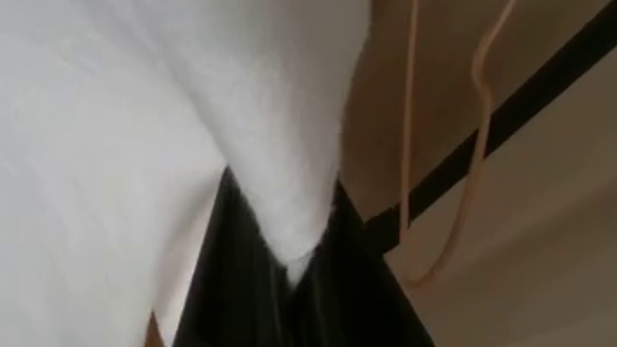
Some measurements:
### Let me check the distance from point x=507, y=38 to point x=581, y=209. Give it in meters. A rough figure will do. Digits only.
0.21

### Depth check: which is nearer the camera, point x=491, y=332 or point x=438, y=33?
point x=438, y=33

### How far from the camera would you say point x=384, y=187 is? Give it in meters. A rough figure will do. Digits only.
0.89

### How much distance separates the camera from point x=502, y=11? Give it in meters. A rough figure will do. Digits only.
0.62

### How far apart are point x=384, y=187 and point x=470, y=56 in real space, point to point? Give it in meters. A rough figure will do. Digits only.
0.27

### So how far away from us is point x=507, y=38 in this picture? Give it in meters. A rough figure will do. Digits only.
0.63

